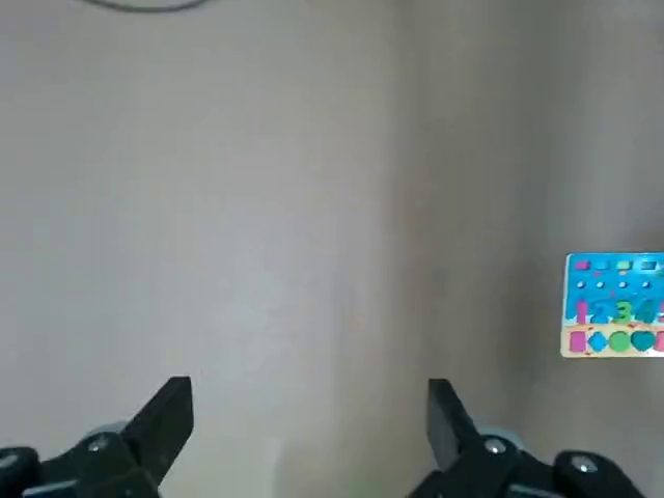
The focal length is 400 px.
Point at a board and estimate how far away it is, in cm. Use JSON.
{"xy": [614, 289], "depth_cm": 66.2}
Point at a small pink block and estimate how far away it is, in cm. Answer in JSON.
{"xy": [577, 337], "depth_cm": 67.1}
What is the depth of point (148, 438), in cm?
11.0
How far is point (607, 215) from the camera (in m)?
0.652
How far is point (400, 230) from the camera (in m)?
0.656
